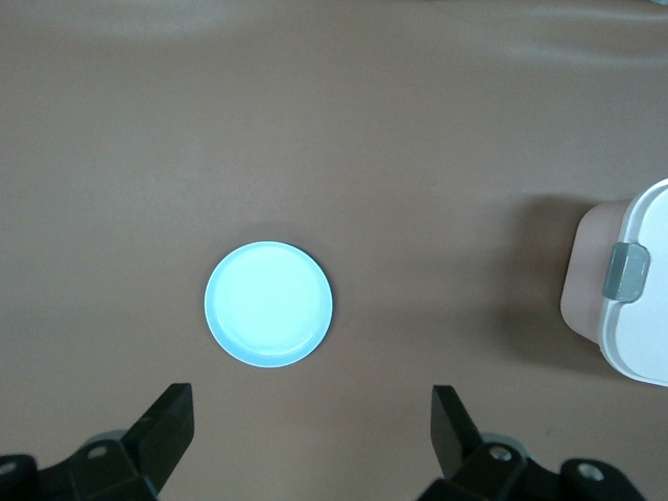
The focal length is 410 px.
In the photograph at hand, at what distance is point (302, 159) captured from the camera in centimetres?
58.9

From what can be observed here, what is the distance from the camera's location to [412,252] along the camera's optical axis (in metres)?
0.600

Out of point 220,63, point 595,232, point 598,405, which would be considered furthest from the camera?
point 598,405

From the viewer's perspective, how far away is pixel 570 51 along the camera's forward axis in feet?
1.899

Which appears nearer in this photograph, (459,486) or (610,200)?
(459,486)

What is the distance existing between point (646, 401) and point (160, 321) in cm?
75.5

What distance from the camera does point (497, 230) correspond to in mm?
598

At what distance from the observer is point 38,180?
59.0 cm

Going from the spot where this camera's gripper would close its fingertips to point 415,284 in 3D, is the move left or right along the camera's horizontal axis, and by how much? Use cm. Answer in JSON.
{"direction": "right", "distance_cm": 12.8}

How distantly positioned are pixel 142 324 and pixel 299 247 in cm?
26.4

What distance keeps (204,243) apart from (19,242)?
276mm

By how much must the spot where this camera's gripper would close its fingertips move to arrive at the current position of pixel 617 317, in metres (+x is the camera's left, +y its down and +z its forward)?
(-0.325, 0.009, 0.287)

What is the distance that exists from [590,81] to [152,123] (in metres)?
0.639

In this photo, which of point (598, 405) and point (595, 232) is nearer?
point (595, 232)

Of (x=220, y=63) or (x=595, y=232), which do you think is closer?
(x=595, y=232)

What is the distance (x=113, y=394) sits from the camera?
24.22 inches

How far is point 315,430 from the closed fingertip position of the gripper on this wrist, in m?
0.502

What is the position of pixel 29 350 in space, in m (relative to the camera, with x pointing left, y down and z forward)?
(0.468, 0.145, 0.610)

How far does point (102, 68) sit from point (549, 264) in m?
0.715

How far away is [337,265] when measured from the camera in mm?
602

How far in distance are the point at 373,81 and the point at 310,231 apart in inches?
9.19

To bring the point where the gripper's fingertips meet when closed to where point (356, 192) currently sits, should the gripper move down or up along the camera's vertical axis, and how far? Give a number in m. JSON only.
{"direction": "up", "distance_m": 0.153}

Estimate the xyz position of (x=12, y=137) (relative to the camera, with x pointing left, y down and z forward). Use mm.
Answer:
(474, -172, 585)

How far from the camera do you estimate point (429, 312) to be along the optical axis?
23.91 inches

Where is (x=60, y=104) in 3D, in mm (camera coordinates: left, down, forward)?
(403, -218, 582)

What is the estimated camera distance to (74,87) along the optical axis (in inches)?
22.83

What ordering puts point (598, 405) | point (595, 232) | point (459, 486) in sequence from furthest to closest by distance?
point (598, 405), point (595, 232), point (459, 486)
